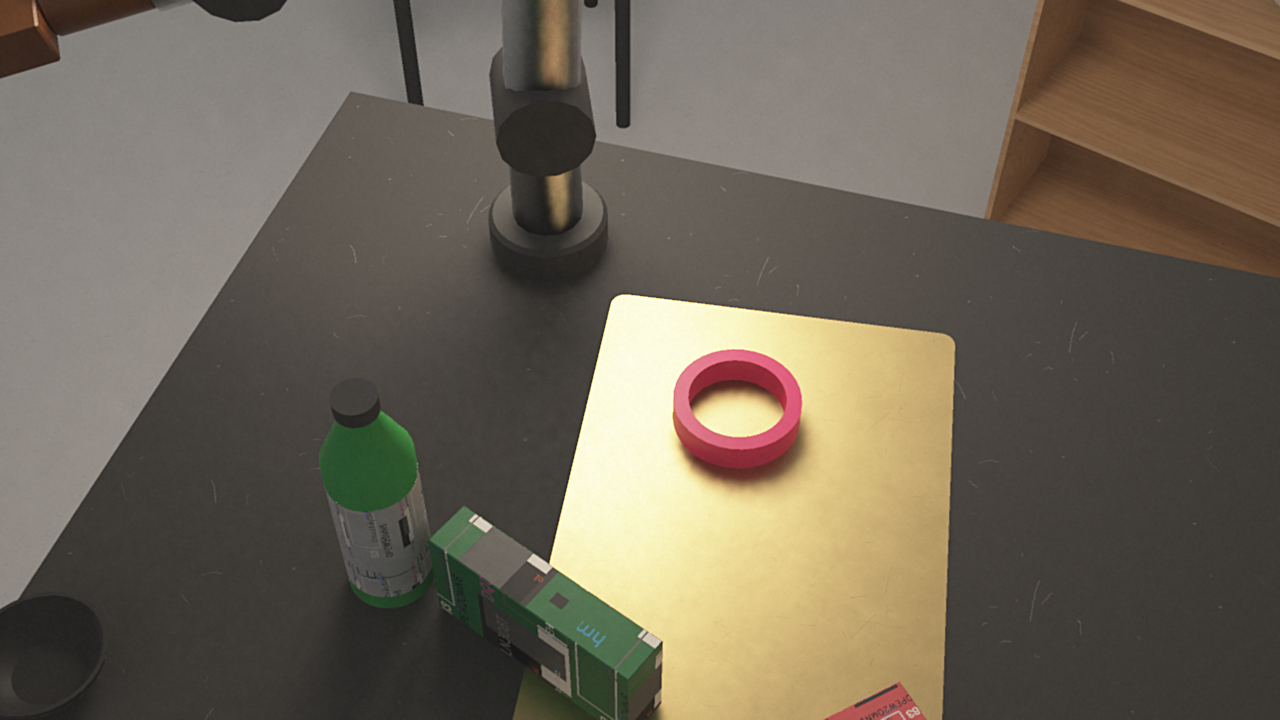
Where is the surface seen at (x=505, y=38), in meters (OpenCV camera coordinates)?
(-0.100, -0.240, 1.123)

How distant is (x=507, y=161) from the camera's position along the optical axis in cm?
117.2

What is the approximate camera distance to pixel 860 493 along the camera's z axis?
3.702 feet

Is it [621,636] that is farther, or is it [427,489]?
[427,489]

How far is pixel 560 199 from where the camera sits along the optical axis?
4.033ft

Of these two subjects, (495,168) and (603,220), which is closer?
(603,220)

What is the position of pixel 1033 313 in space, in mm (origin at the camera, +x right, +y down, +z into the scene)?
(326, -39, 1249)

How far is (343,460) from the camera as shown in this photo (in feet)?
3.116

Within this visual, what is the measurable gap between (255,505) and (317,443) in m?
0.069

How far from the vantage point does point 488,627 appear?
1.029 m

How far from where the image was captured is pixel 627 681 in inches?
36.78

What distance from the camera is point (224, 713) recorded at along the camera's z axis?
100.9 cm

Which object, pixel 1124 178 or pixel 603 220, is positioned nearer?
pixel 603 220

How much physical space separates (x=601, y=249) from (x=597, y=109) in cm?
163.8

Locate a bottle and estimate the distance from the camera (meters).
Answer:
(375,498), 0.963 meters

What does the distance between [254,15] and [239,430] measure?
315 millimetres

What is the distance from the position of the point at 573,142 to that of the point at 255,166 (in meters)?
1.734

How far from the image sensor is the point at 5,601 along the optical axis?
215.9 centimetres
